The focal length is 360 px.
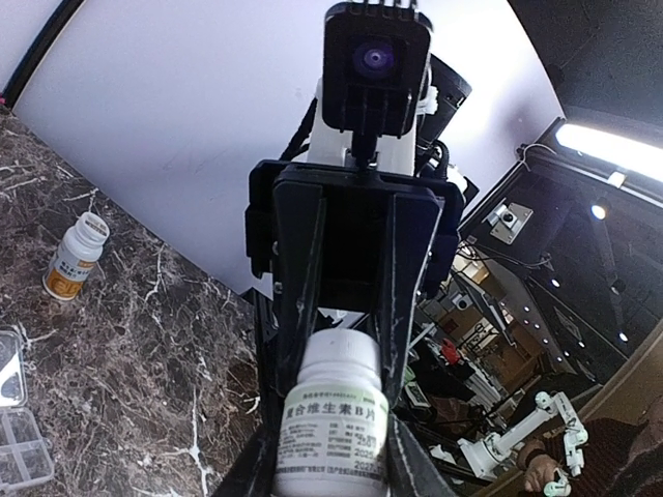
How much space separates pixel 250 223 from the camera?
0.555ft

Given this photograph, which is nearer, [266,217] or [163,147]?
[266,217]

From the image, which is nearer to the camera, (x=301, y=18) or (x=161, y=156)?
(x=301, y=18)

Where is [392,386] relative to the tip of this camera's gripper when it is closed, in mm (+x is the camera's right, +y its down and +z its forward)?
(18, -14, 5)

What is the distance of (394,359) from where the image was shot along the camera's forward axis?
10.0cm

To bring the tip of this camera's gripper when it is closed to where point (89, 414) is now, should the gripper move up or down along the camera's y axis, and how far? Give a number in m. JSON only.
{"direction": "down", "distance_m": 0.108}

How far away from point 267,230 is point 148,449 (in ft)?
0.964

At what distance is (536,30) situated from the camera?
211.2 centimetres

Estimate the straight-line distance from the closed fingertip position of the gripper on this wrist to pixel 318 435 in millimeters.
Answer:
21

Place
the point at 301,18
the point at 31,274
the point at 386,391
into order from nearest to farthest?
the point at 386,391 → the point at 31,274 → the point at 301,18

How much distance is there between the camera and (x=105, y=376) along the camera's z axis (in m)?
0.324

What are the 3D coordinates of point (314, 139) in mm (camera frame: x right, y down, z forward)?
(-4, -52, 161)

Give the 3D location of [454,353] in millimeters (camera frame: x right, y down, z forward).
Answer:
(1538, 1206, 3855)

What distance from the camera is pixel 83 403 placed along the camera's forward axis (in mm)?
276

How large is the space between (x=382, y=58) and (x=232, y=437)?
45.1 centimetres

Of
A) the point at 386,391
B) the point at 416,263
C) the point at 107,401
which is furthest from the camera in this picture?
the point at 107,401

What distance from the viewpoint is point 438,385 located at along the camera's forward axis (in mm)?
3372

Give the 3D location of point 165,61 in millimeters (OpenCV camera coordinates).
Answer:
(-306, -366, 577)

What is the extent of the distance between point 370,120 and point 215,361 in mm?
477

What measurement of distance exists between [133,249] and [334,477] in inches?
23.10

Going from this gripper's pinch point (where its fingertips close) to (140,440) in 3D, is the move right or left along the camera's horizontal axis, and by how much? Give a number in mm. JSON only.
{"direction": "left", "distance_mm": 191}

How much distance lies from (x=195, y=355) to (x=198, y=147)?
404 millimetres

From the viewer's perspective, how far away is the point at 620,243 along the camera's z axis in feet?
10.026

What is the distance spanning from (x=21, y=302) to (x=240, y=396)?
33.0cm

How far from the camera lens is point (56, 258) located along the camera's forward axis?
324mm

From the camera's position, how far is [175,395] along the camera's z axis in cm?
39.2

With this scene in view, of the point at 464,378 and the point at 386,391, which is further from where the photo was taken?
the point at 464,378
